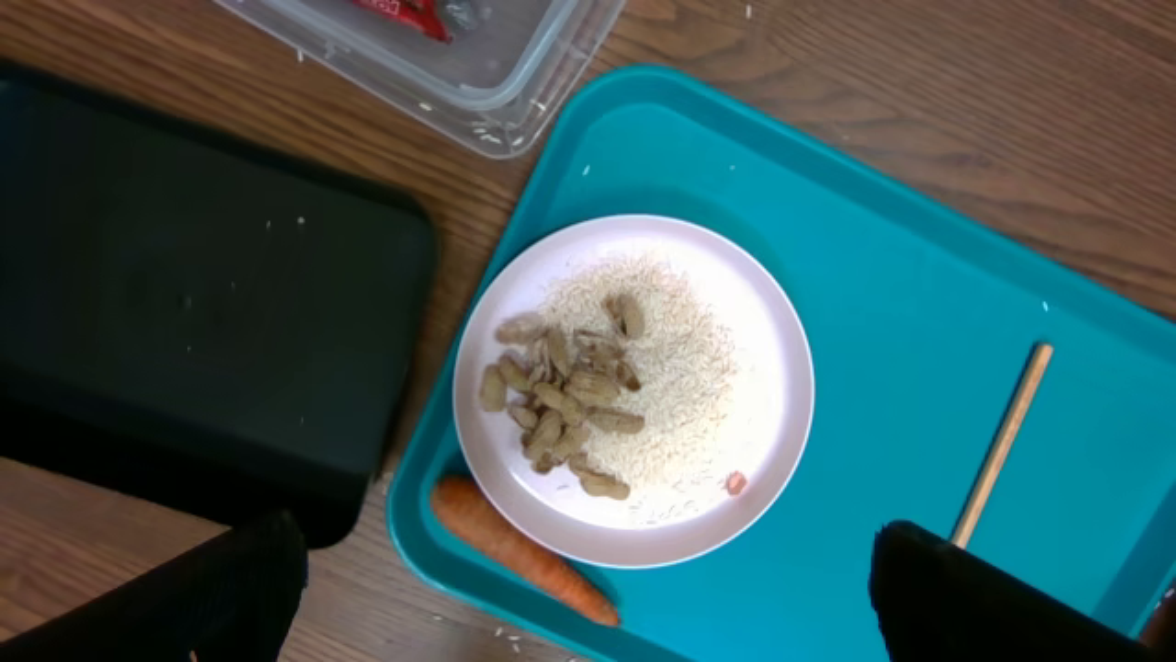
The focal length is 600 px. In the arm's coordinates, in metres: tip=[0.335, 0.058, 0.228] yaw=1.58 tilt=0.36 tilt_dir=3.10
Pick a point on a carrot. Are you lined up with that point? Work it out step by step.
Carrot: at (467, 515)
Spot straight below the gripper: (580, 357)
Error right in the picture: about -0.059 m
Error up in the picture: about -0.083 m
Picture right, in the arm's axes = (cos(yaw), sin(yaw)) = (cos(1.58), sin(1.58)) = (-0.009, 1.000)
Picture up, in the arm's axes = (-sin(yaw), cos(yaw)) = (-1.000, -0.009)
Move = error right * picture right + error up * picture up = -0.059 * (-0.009, 1.000) + (-0.083) * (-1.000, -0.009) = (0.084, -0.058) m
New position = tip + move = (0.335, 0.058) + (0.084, -0.058) = (0.419, 0.000) m
Distance to move = sqrt(0.084^2 + (-0.058)^2) = 0.102 m
Lined up (within 0.02 m)? 0.102 >= 0.02, so no
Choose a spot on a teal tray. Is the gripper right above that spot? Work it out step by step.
Teal tray: at (928, 302)
Spot straight below the gripper: (580, 357)
Error right in the picture: about 0.188 m
Error up in the picture: about 0.029 m
Picture right, in the arm's axes = (cos(yaw), sin(yaw)) = (cos(1.58), sin(1.58)) = (-0.009, 1.000)
Picture up, in the arm's axes = (-sin(yaw), cos(yaw)) = (-1.000, -0.009)
Move = error right * picture right + error up * picture up = 0.188 * (-0.009, 1.000) + 0.029 * (-1.000, -0.009) = (-0.031, 0.188) m
New position = tip + move = (0.335, 0.058) + (-0.031, 0.188) = (0.304, 0.246) m
Distance to move = sqrt((-0.031)^2 + 0.188^2) = 0.191 m
Lined up (within 0.02 m)? 0.191 >= 0.02, so no
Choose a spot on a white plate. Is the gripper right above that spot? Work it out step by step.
White plate: at (574, 523)
Spot straight below the gripper: (580, 357)
Error right in the picture: about -0.003 m
Error up in the picture: about -0.094 m
Picture right, in the arm's axes = (cos(yaw), sin(yaw)) = (cos(1.58), sin(1.58)) = (-0.009, 1.000)
Picture up, in the arm's axes = (-sin(yaw), cos(yaw)) = (-1.000, -0.009)
Move = error right * picture right + error up * picture up = -0.003 * (-0.009, 1.000) + (-0.094) * (-1.000, -0.009) = (0.094, -0.002) m
New position = tip + move = (0.335, 0.058) + (0.094, -0.002) = (0.429, 0.056) m
Distance to move = sqrt(0.094^2 + (-0.002)^2) = 0.094 m
Lined up (within 0.02 m)? 0.094 >= 0.02, so no
